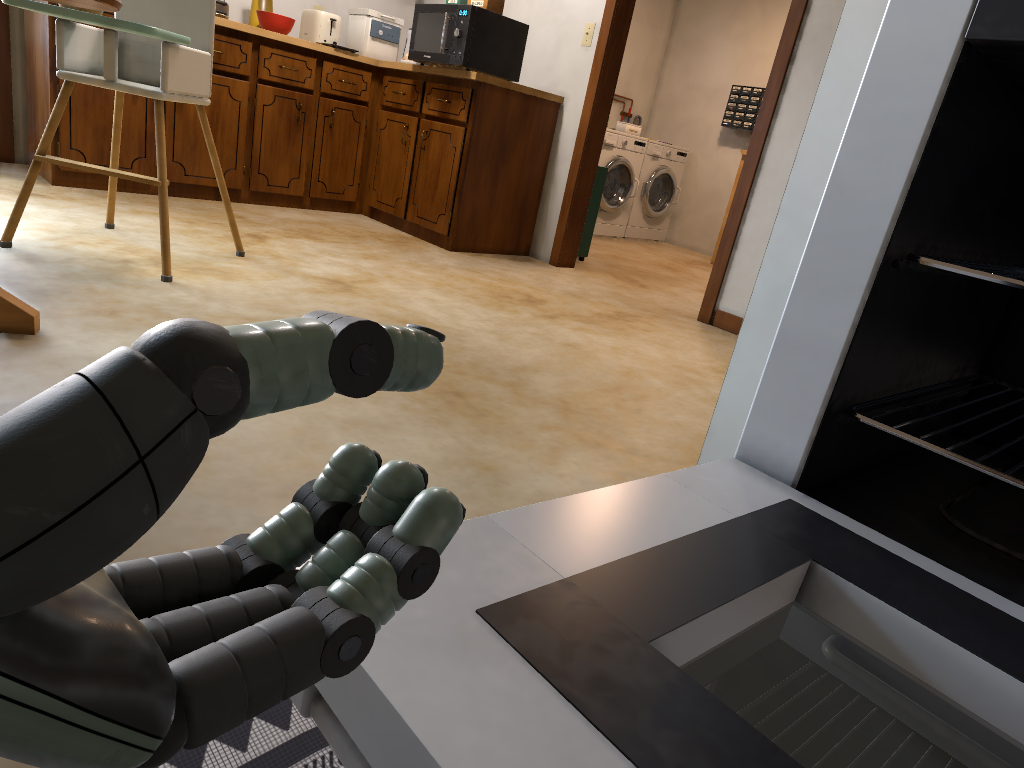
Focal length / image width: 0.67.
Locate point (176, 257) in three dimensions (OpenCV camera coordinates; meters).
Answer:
(-1.208, -0.455, 2.501)

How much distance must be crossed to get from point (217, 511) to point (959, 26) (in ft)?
3.634

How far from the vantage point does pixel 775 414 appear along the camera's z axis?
29.14 inches

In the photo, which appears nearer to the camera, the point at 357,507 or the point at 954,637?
the point at 357,507

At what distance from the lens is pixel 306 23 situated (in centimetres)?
404.0

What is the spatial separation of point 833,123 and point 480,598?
1.206m

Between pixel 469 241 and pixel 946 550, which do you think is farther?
pixel 469 241

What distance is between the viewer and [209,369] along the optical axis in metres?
0.152

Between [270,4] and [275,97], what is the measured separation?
615 millimetres

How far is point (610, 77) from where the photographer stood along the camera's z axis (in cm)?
369.5

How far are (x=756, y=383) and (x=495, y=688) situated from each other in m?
1.194

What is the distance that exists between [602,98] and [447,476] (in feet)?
9.751

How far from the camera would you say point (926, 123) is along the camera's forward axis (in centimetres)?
61.4

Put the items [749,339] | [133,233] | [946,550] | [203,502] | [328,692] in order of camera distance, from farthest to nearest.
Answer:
1. [133,233]
2. [749,339]
3. [203,502]
4. [946,550]
5. [328,692]

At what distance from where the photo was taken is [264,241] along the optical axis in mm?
3055

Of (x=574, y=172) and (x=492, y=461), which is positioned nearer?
(x=492, y=461)

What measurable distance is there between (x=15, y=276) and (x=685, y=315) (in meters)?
2.667

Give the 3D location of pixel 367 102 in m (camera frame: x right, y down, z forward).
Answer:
(-0.859, -1.674, 4.133)

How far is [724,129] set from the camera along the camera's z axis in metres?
6.074

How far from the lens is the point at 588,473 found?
4.919 feet

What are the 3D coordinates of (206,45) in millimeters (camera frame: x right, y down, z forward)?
(-1033, -1145, 2350)

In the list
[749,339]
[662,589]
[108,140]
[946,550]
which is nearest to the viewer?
[662,589]

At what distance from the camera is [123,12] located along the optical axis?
2.333m
